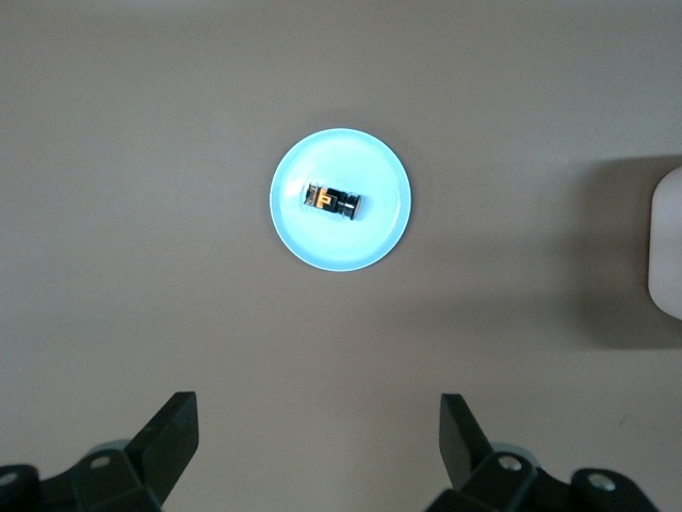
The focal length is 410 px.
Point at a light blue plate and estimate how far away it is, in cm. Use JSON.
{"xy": [342, 159], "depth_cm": 54.9}
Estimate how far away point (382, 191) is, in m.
0.550
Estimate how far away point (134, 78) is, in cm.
56.0
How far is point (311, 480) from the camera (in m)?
0.615
